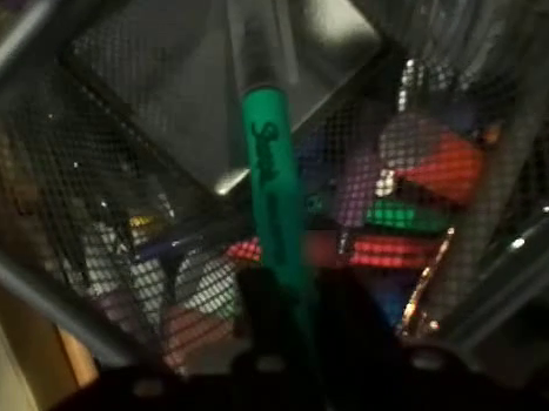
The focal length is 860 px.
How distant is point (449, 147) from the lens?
27.3 cm

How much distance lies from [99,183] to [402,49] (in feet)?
0.319

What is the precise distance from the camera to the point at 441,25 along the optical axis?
0.866 ft

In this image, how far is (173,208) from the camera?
0.856ft

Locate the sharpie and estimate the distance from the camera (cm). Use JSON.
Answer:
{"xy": [272, 142], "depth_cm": 18.2}

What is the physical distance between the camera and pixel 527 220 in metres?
0.270

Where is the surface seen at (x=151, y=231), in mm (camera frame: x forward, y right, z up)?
(262, -38, -8)

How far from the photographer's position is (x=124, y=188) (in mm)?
258

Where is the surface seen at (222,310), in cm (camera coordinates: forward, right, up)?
(27.0, -1.7, -3.3)

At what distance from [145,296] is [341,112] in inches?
3.23

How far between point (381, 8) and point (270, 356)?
151 mm

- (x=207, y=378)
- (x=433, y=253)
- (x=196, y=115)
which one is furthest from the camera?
(x=433, y=253)

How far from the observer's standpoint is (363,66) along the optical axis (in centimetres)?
25.6

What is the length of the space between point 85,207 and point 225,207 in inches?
1.67

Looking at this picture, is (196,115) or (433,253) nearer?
(196,115)

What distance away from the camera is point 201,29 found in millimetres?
239

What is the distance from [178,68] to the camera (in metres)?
0.245

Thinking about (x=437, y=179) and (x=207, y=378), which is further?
(x=437, y=179)
